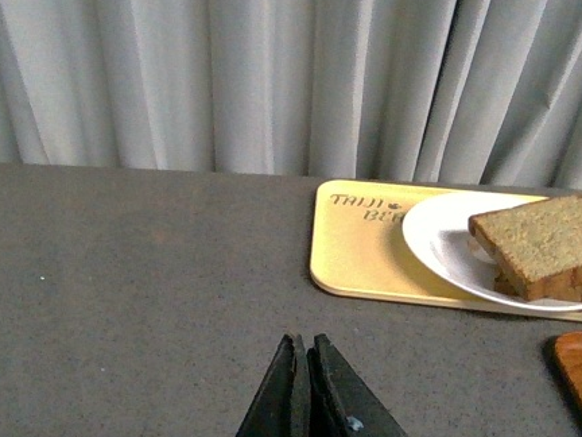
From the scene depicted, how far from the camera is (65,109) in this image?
685 mm

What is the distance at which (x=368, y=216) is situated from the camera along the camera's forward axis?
640mm

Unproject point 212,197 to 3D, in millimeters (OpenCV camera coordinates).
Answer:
(-100, -26, 679)

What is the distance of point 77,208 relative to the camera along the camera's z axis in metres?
0.642

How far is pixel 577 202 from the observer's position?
1.724 ft

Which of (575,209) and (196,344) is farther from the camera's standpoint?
(575,209)

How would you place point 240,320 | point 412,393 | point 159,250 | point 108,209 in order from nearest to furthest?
point 412,393, point 240,320, point 159,250, point 108,209

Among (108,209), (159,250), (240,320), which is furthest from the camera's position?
(108,209)

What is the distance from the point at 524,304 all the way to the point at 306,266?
20.2cm

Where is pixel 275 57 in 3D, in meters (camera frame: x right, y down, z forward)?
(-0.020, -0.194, 0.657)

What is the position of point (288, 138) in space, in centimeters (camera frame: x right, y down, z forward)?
(-0.4, -10.6, 72.1)

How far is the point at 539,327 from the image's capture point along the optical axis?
1.597 feet

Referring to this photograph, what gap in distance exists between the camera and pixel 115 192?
2.237ft

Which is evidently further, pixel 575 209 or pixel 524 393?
pixel 575 209

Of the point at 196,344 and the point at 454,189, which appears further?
the point at 454,189

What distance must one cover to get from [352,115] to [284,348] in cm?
61.3

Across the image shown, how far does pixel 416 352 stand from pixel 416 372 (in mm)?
23

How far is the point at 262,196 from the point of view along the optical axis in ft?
2.250

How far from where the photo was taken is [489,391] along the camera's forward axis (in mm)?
414

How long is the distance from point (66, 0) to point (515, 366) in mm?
614

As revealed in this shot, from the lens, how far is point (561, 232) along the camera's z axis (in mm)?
491

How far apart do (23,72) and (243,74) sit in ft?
0.861

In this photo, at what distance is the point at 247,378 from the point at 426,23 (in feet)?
1.450
